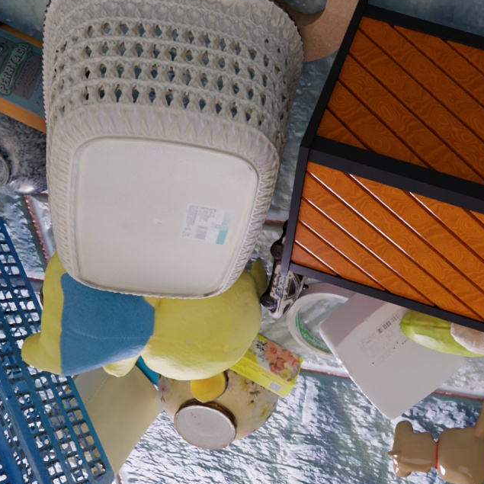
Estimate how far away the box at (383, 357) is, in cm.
66.0
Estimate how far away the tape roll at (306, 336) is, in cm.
70.1
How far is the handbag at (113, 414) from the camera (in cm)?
81.8
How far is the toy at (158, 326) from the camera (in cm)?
64.3
